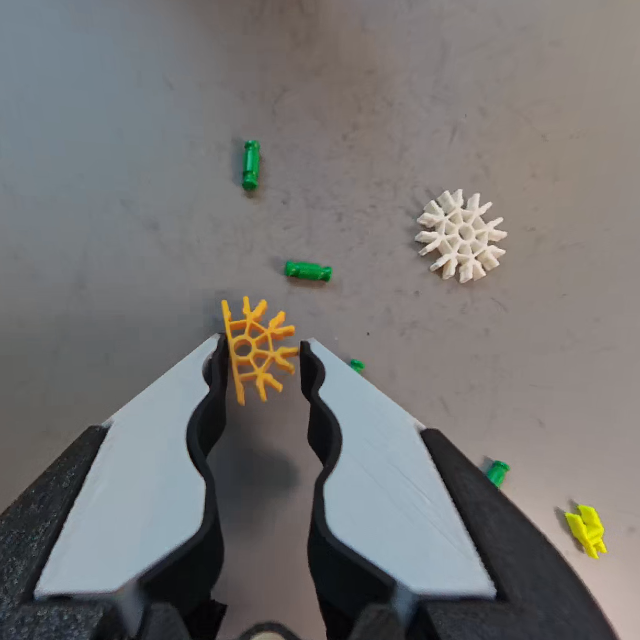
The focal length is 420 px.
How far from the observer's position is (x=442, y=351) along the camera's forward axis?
181 mm

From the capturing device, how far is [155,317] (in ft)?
0.49

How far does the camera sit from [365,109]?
7.81 inches

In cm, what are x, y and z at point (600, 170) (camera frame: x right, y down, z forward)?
(12.6, -6.3, 22.7)

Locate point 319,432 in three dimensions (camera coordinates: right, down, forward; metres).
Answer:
(-0.001, 0.029, 0.103)

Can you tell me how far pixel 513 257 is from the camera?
0.20 m

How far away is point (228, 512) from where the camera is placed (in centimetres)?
13.9

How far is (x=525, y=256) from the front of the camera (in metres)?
0.20

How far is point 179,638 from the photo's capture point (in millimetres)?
48

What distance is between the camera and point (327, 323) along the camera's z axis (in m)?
0.17

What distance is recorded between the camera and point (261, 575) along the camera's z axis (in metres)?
0.14

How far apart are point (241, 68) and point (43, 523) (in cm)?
18.2

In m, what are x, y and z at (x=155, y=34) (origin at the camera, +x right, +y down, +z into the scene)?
(-0.067, -0.108, 0.179)
